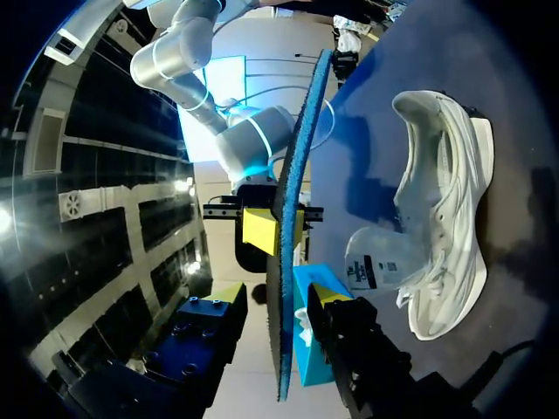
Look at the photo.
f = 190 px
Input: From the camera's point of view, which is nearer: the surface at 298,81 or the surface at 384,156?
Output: surface at 384,156
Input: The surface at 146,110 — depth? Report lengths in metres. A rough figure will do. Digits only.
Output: 3.3
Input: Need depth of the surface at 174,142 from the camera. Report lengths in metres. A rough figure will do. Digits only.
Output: 4.7
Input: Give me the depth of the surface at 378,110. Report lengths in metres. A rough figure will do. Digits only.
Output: 0.3
